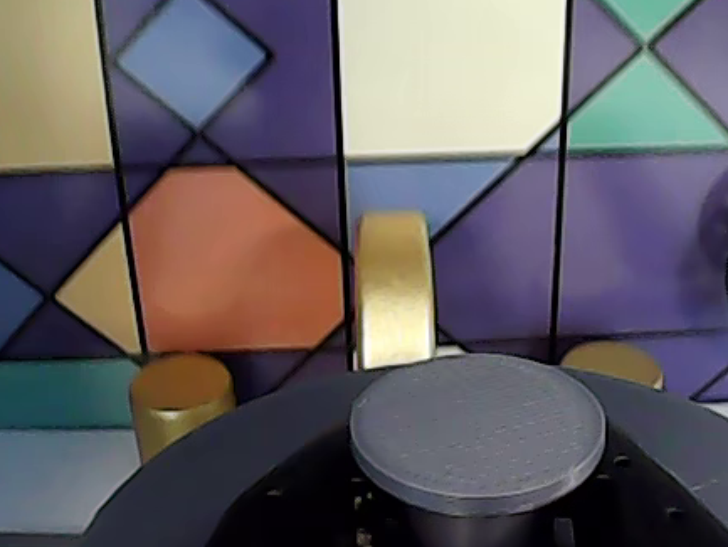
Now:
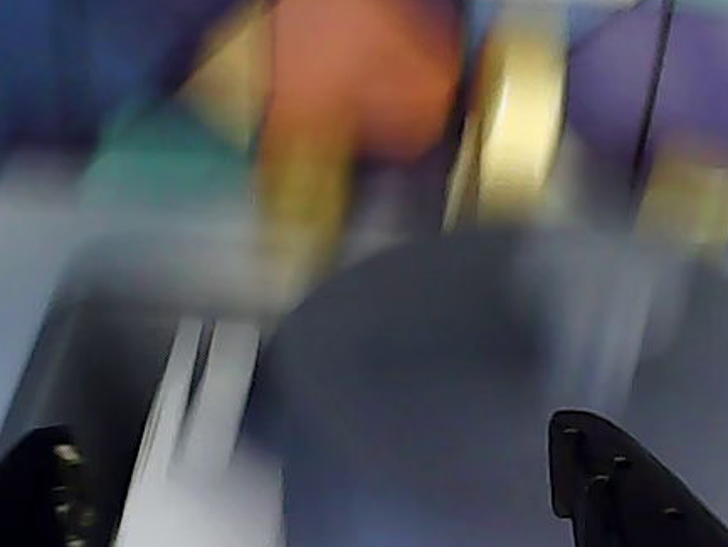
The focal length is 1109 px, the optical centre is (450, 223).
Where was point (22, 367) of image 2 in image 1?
out of view
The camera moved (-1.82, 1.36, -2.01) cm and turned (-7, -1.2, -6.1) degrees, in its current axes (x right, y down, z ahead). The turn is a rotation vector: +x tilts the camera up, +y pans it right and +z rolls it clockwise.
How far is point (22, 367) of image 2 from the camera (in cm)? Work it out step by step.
Same point in image 1: out of view, so can't triangulate
Estimated depth ≈ 26.6 cm
